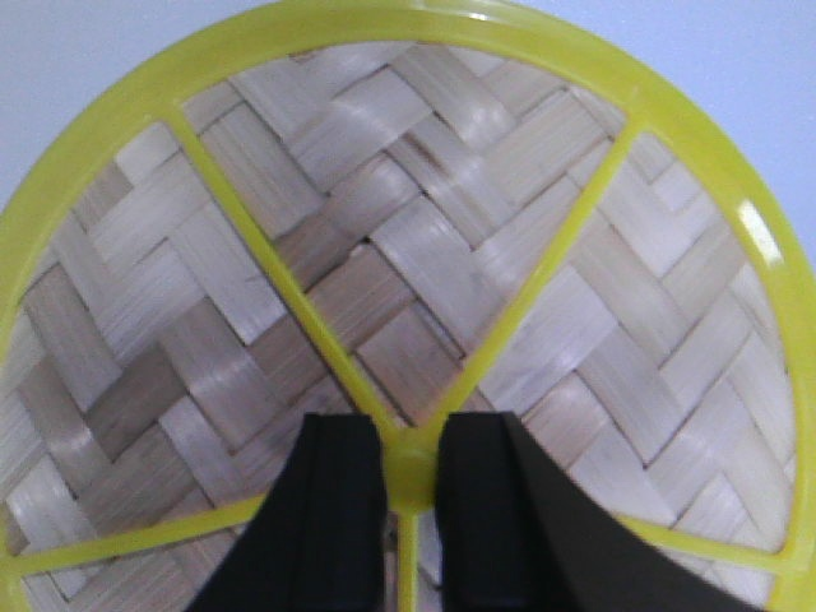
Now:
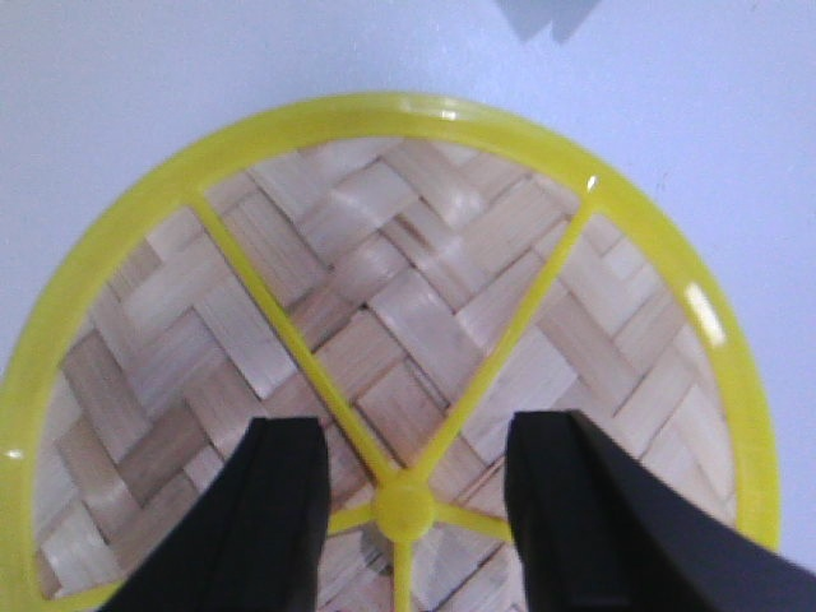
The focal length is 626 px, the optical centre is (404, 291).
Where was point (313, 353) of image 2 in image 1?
[304, 294]
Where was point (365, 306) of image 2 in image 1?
[367, 240]
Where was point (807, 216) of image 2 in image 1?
out of view
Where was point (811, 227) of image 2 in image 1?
out of view
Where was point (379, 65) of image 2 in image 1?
out of view
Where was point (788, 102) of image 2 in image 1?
out of view
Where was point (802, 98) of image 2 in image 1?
out of view
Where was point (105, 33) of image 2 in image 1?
out of view
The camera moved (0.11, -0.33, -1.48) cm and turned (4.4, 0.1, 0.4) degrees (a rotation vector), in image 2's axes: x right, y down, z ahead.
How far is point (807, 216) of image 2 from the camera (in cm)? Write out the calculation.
Same point in image 1: out of view, so can't triangulate
Depth ≈ 33.6 cm
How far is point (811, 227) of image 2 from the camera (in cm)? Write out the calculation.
Same point in image 1: out of view, so can't triangulate
Depth ≈ 33.5 cm
